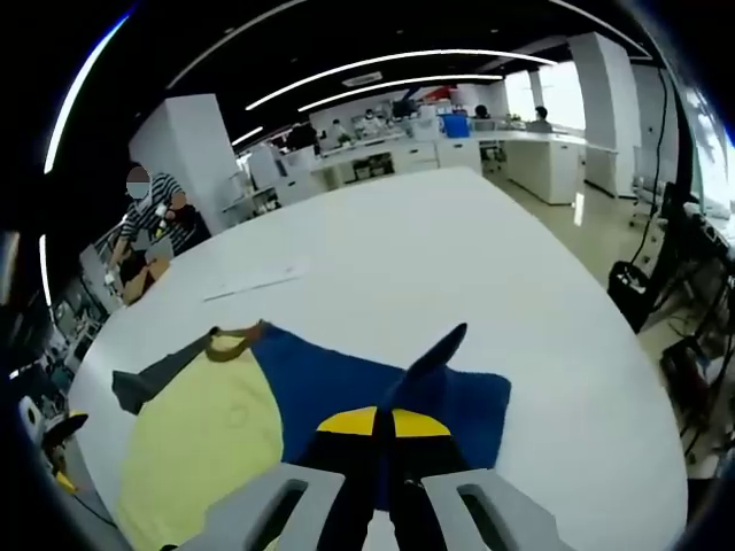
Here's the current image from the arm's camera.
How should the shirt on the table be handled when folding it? Lift gently and smooth out wrinkles.
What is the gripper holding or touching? It is pinching the sleeve of the shirt on the table.
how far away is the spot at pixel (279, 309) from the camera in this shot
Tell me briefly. The spot at pixel (279, 309) sits about 35.1 centimeters away.
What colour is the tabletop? The tabletop is white.
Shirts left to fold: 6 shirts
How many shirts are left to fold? 6 shirts
